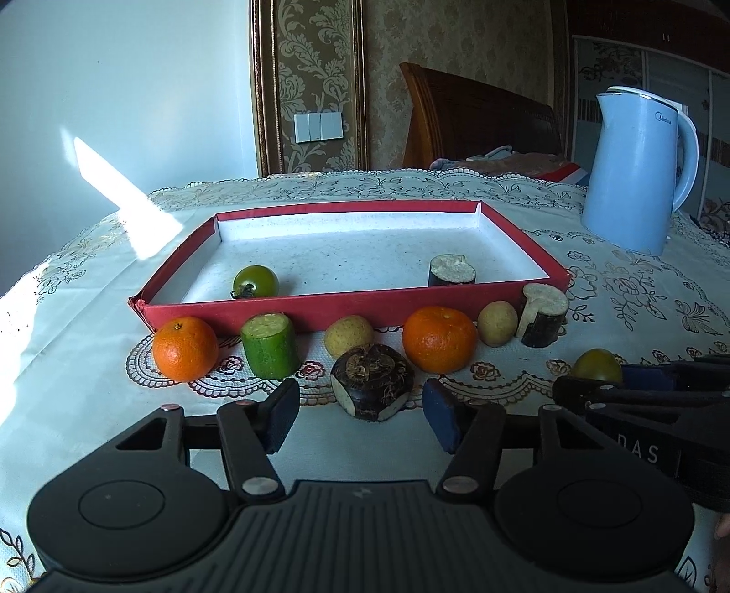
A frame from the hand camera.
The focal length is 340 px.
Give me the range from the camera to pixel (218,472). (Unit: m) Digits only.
0.136
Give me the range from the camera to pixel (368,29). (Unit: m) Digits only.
0.934
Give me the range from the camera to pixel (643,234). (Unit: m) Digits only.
0.345
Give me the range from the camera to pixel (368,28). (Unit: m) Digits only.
0.929
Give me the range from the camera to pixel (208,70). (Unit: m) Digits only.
0.691
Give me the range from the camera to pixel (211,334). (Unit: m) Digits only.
0.195
